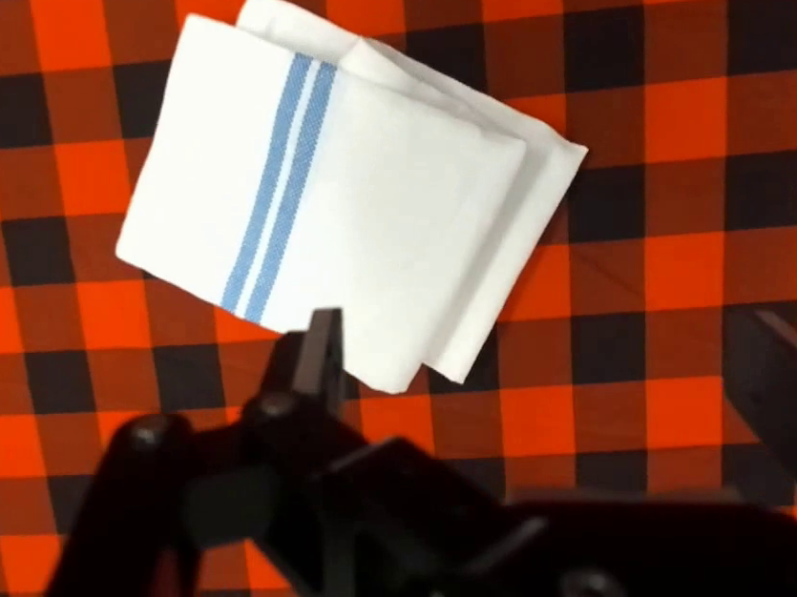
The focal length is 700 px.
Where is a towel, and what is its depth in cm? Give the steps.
Pixel: (320, 193)
Endpoints: (153, 144), (467, 272)
Apparent size = sqrt((467 - 153)**2 + (272 - 144)**2) = 339 px
Physical size ~ 17.9 cm
Distance = focal length * physical size / apparent size = 700 * 17.9 / 339 = 37.0 cm
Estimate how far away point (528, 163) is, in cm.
37.0
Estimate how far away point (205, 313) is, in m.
0.411
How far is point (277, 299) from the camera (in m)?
0.381
